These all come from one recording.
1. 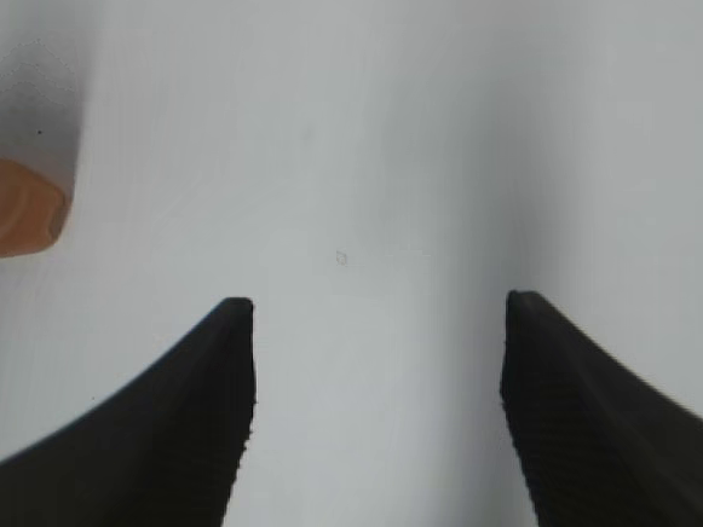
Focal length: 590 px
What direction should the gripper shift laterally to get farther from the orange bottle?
right
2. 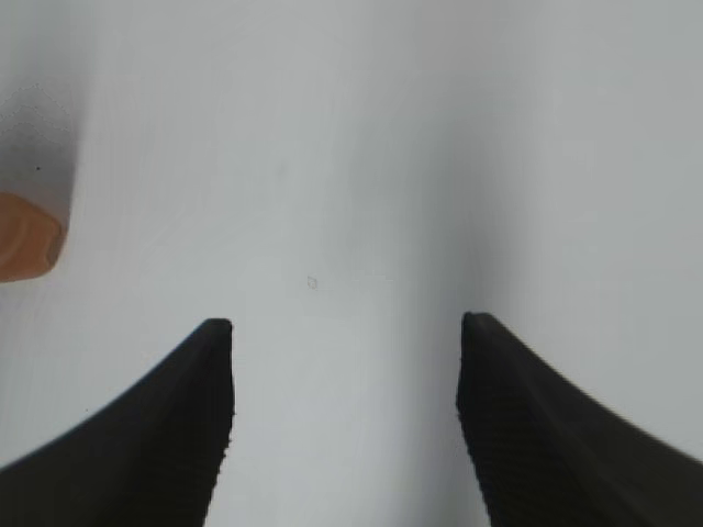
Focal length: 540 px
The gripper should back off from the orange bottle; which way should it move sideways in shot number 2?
right
